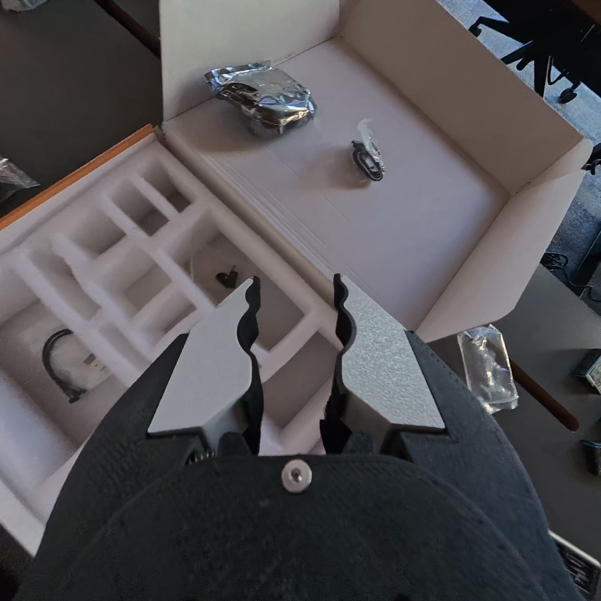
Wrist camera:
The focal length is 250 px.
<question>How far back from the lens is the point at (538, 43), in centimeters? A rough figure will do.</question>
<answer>Around 71cm</answer>
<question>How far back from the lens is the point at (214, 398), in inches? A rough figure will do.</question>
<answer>Around 3in</answer>
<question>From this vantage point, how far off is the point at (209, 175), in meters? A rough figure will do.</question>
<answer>Around 0.25m</answer>
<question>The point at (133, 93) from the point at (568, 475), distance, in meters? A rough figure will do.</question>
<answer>Around 0.76m</answer>
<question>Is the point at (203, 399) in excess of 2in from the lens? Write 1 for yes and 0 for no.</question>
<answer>1</answer>
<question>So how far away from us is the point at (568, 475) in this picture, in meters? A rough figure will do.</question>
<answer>Around 0.33m</answer>
